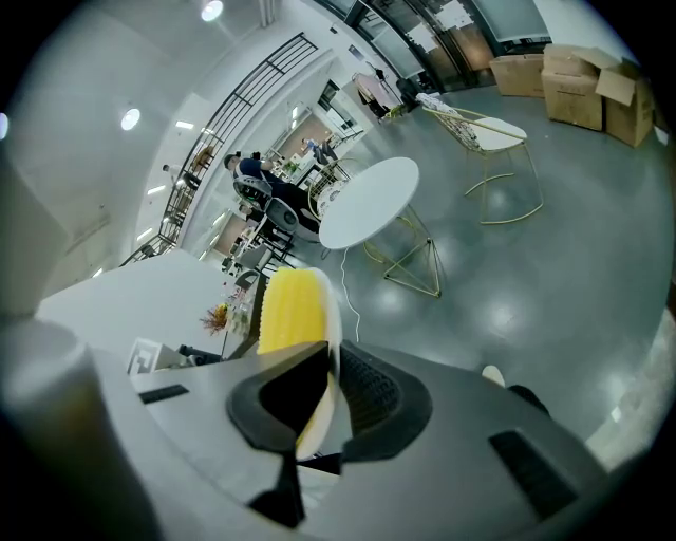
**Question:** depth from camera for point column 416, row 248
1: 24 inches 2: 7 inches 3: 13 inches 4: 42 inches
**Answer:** 4

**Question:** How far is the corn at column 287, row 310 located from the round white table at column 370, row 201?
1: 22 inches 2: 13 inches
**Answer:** 1

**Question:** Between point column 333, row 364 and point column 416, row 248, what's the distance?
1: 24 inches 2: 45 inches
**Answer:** 2

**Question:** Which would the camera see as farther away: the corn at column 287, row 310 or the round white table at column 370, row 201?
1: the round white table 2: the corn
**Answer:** 1

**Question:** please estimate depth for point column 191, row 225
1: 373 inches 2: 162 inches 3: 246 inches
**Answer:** 2

